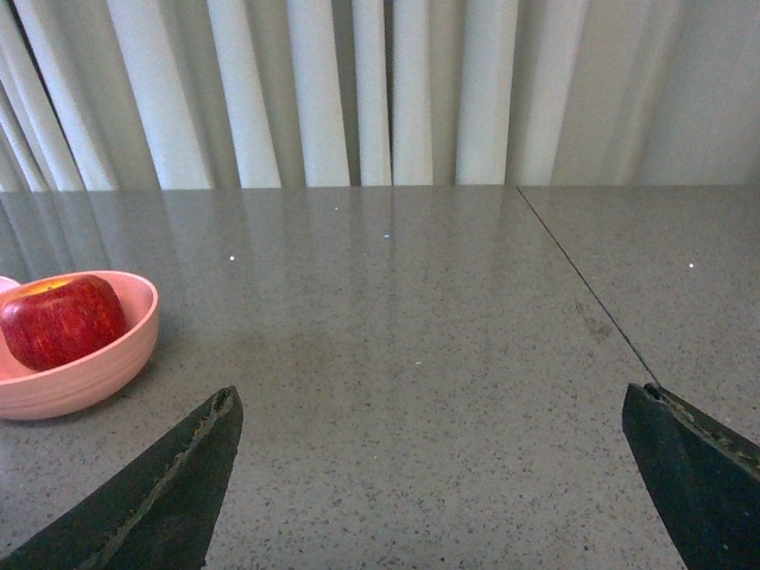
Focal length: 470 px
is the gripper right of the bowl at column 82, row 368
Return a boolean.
True
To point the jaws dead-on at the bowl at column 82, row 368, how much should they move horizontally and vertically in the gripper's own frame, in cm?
18.6 cm to the left / 11.1 cm down.
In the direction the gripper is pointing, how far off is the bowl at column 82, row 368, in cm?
14.3 cm.
